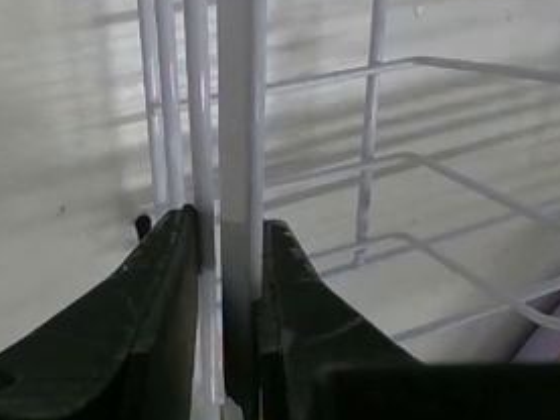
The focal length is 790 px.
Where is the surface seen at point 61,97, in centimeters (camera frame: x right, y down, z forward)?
(-5.7, -2.9, 20.4)

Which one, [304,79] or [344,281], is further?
[344,281]

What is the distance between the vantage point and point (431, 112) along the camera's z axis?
26.8 cm

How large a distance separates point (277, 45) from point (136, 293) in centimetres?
13.7

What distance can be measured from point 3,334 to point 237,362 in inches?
5.41

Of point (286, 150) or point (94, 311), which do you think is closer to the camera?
point (94, 311)

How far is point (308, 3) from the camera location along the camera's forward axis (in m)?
0.222

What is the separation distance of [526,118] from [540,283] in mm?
91

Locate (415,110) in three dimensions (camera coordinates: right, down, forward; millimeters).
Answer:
(45, -34, 264)

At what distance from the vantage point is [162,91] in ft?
0.683

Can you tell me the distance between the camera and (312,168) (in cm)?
25.8

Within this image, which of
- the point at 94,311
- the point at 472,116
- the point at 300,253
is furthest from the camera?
the point at 472,116

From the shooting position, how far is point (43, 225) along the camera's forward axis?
223 millimetres

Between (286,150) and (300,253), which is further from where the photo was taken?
(286,150)

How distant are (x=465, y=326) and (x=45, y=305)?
0.607 ft

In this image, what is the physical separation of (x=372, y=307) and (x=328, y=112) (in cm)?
9.6

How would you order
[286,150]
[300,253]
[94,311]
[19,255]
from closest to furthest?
1. [94,311]
2. [300,253]
3. [19,255]
4. [286,150]

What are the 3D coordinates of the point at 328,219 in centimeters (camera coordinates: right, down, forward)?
(1.6, 0.3, 27.4)

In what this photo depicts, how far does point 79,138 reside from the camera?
0.699 ft

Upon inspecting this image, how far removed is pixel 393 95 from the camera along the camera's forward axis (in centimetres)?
25.6

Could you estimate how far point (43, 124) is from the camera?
0.675ft

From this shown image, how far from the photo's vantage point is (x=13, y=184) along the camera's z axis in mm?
212

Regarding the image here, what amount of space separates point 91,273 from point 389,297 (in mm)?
124
